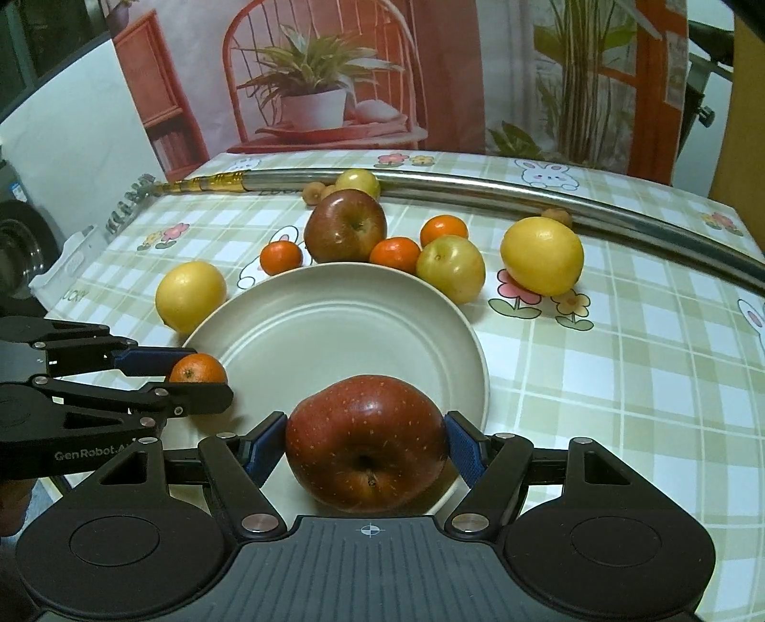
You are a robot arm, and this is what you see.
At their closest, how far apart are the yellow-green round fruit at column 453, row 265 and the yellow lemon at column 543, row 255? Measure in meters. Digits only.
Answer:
0.02
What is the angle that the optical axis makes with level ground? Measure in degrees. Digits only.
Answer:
45
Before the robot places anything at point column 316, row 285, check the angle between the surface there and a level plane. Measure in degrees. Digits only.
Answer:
47
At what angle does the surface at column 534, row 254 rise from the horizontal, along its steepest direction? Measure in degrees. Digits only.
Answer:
50
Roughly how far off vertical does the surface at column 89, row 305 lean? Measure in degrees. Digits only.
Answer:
90
